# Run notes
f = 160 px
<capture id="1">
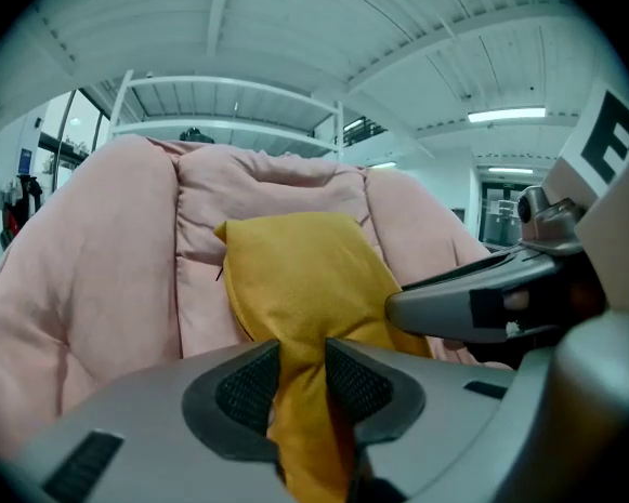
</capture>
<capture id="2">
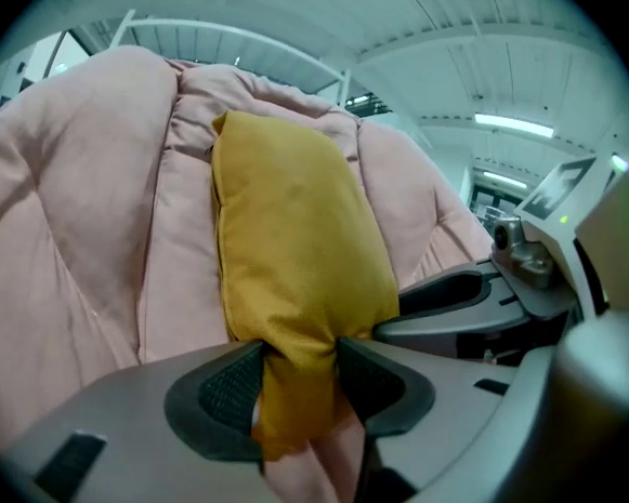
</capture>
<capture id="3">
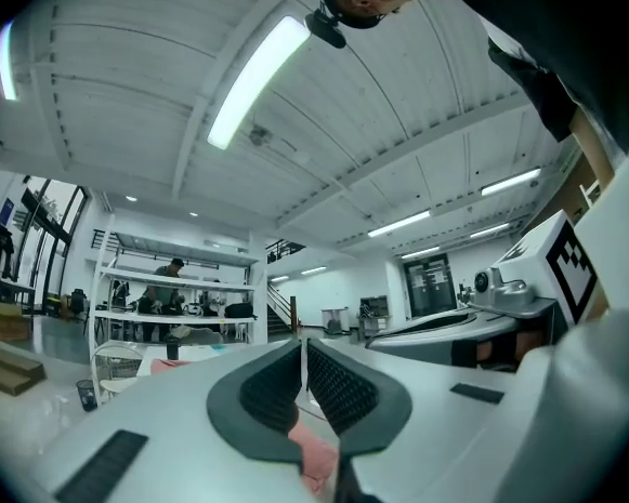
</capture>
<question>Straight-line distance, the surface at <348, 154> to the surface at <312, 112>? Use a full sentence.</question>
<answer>Measured in 3D, the distance from the surface at <348, 154> to the surface at <312, 112> is 0.738m.</answer>
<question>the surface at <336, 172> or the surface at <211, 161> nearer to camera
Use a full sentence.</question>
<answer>Of the two, the surface at <336, 172> and the surface at <211, 161>, the one nearest the camera is the surface at <211, 161>.</answer>
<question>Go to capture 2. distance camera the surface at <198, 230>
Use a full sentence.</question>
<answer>The camera is separated from the surface at <198, 230> by 0.142m.</answer>
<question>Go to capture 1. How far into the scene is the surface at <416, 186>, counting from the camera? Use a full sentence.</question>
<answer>By my estimate, the surface at <416, 186> is 0.332m from the camera.</answer>
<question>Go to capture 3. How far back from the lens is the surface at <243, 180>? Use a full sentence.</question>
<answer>The surface at <243, 180> is at a depth of 2.178m.</answer>
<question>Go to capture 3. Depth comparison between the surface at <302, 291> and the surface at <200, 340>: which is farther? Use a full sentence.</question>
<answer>Between the surface at <200, 340> and the surface at <302, 291>, the one that lies farther from the camera is the surface at <302, 291>.</answer>
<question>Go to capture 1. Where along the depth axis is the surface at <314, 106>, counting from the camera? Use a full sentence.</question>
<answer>The range from the camera to the surface at <314, 106> is 1.306m.</answer>
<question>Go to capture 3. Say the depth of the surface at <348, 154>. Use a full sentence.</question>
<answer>The z-distance from the camera to the surface at <348, 154> is 1.927m.</answer>
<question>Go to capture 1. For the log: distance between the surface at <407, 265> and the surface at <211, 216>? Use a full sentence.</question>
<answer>The vector from the surface at <407, 265> to the surface at <211, 216> has a length of 0.330m.</answer>
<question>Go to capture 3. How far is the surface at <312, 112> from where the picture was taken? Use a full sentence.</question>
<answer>The camera sees the surface at <312, 112> at a depth of 1.372m.</answer>
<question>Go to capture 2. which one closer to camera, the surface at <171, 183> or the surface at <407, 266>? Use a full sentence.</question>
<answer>For the surface at <171, 183> versus the surface at <407, 266>, closer to the camera is the surface at <171, 183>.</answer>
